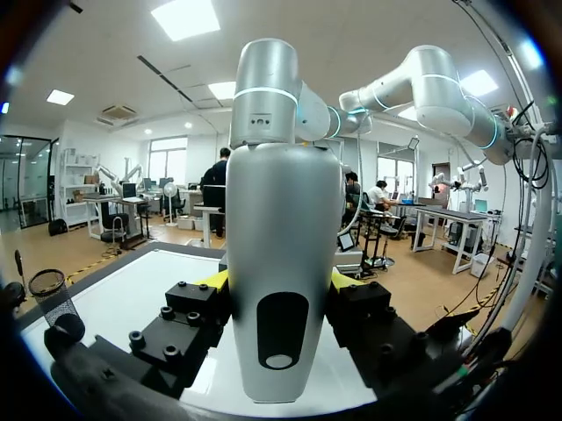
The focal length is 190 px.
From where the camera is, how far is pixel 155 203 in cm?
483.1

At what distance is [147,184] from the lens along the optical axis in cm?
476.4

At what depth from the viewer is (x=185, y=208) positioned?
4.564 metres

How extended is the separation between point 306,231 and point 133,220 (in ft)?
11.610

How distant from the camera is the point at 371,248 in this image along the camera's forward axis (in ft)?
8.920

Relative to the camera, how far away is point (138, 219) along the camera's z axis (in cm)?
269.4

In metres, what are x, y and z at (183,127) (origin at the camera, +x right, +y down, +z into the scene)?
(-2.663, -2.128, 4.310)

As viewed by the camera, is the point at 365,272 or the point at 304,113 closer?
the point at 304,113

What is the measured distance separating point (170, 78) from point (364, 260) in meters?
3.776

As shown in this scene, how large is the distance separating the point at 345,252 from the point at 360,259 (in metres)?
0.193

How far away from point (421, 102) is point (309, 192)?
36.6 cm

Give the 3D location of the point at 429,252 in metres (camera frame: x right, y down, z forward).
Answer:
(2.600, 0.830, 2.381)

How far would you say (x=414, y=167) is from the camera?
15.526 ft

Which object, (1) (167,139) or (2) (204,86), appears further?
(1) (167,139)

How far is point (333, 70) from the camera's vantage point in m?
2.047

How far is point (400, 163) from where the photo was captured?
4740mm

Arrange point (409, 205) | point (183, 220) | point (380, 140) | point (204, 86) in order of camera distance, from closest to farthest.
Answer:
point (204, 86), point (409, 205), point (183, 220), point (380, 140)

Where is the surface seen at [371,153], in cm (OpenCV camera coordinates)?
(264.7, -147.5, 479.1)

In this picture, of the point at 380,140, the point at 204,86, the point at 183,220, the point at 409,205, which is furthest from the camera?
the point at 380,140

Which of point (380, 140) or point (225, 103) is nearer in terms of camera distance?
point (225, 103)

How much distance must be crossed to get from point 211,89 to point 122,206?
93.93 inches

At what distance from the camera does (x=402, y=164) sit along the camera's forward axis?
4738mm

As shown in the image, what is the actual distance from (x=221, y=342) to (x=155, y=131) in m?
5.874
